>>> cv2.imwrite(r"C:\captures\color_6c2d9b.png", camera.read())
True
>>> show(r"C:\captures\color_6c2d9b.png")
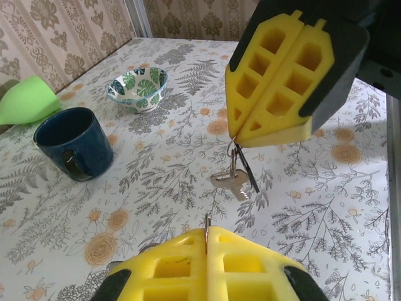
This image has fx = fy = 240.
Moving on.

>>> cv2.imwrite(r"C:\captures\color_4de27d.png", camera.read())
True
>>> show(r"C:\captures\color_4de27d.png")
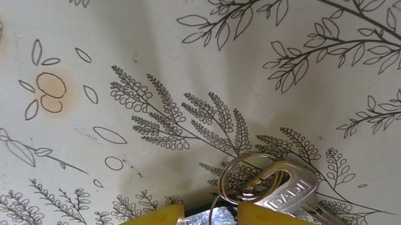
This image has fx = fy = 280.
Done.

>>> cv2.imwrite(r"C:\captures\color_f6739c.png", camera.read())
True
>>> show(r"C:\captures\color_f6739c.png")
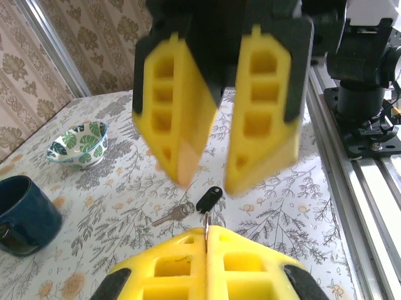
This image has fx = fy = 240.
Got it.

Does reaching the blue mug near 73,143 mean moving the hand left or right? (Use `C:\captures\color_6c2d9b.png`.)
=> left
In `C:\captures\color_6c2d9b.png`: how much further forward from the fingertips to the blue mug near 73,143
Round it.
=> about 23 cm
